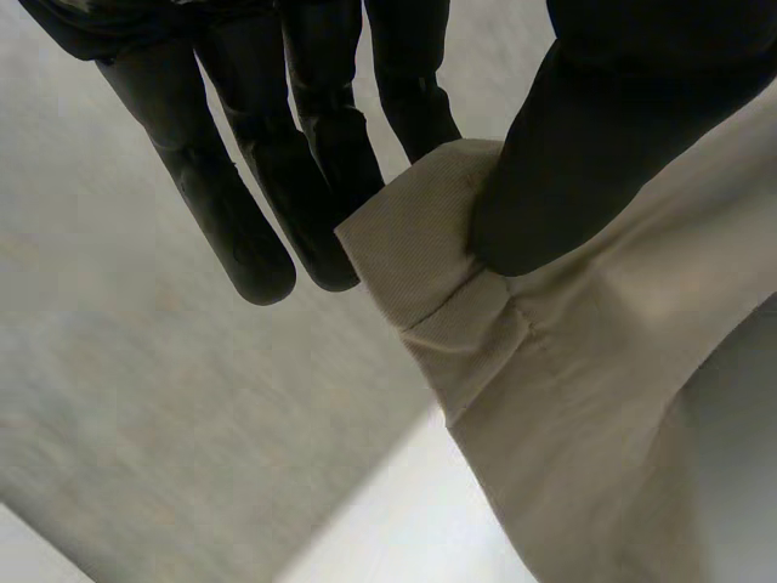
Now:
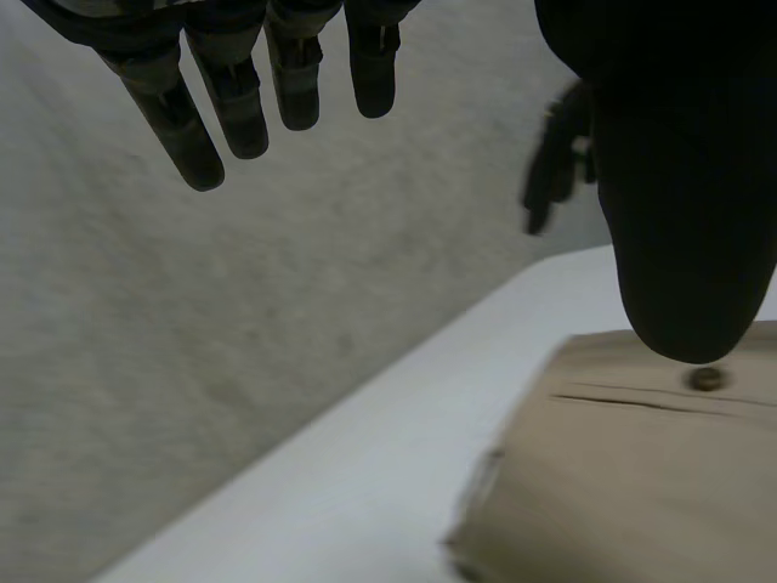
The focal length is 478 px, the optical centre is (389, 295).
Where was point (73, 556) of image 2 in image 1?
[370, 446]
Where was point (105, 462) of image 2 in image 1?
[370, 380]
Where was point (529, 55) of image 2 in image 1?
out of view
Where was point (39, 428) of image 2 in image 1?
[323, 363]
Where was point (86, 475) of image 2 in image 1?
[361, 391]
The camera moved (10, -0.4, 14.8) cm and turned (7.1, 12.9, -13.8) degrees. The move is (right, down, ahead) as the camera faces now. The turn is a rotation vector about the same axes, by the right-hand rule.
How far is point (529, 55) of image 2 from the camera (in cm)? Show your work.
Same point in image 1: out of view, so can't triangulate
Depth by eye: about 100.1 cm
